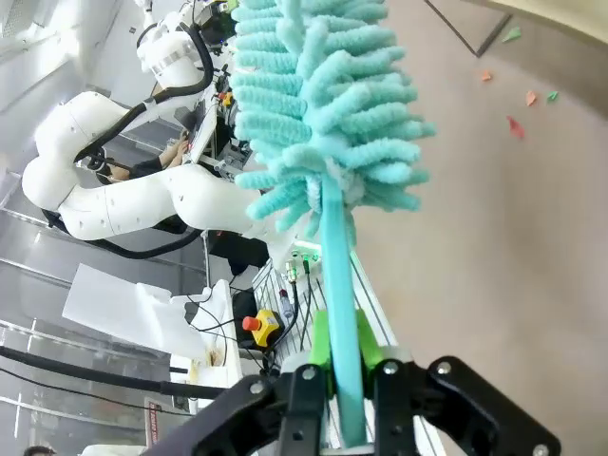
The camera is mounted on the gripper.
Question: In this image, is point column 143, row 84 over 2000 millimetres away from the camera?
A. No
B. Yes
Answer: B. Yes

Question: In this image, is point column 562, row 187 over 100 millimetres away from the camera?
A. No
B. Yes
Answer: B. Yes

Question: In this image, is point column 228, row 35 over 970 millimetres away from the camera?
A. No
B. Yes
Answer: A. No

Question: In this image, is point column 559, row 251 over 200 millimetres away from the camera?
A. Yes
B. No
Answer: A. Yes

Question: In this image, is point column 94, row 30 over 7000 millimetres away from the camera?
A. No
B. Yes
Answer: A. No

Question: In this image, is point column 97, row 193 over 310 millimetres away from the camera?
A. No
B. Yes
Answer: B. Yes

